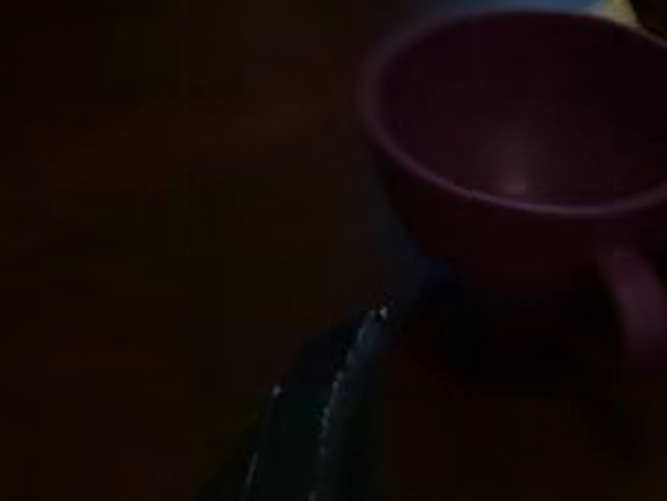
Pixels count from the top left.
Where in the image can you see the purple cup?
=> (541,145)
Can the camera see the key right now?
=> No
